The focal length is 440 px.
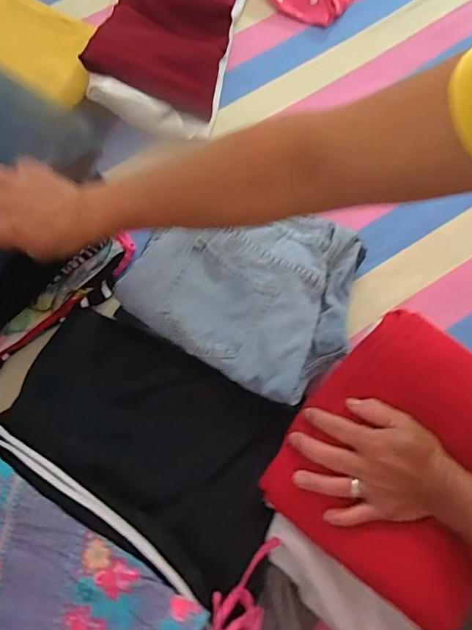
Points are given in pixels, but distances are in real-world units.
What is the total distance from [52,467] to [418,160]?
0.413 meters

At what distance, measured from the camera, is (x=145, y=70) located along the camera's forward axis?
1.862 feet

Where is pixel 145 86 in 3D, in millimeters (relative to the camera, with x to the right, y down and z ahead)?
(-131, -330, 578)

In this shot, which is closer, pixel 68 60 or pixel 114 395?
pixel 114 395

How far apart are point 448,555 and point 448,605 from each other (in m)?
0.036

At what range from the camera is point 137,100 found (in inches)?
22.12

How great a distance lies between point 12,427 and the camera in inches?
17.81

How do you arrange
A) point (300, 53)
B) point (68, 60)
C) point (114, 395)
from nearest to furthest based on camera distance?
point (114, 395)
point (68, 60)
point (300, 53)

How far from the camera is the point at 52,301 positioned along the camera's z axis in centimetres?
50.6

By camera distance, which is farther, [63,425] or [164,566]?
[63,425]

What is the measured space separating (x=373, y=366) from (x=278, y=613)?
253 mm

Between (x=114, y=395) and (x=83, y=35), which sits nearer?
(x=114, y=395)

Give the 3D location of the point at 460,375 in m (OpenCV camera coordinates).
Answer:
(0.217, 0.054, 0.487)

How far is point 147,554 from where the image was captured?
0.413 m

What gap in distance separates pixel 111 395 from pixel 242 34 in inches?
23.30

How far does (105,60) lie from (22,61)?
124 mm

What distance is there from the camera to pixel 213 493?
18.44 inches

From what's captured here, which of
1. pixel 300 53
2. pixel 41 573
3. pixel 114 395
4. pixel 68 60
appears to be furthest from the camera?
pixel 300 53

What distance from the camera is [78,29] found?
574 mm

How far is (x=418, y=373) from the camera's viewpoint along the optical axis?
485 mm

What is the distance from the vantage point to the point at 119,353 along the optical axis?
0.555 metres

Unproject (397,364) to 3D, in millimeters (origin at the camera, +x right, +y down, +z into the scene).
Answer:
(159, 46, 489)

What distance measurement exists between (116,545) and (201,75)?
23.02 inches
